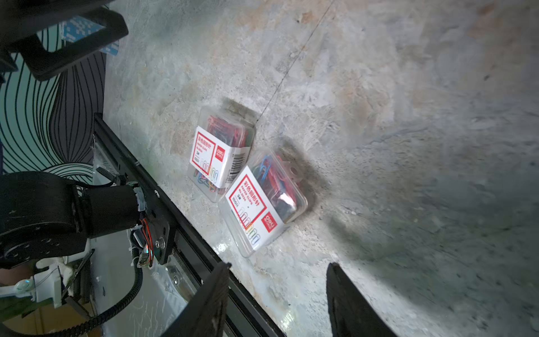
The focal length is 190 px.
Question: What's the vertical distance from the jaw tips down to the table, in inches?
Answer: about 2.1 in

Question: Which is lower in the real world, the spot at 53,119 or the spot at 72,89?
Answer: the spot at 72,89

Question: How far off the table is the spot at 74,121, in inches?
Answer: about 1.1 in

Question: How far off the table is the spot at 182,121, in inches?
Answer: about 0.0 in

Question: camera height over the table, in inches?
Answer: about 5.1 in

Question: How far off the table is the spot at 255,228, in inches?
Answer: about 1.0 in

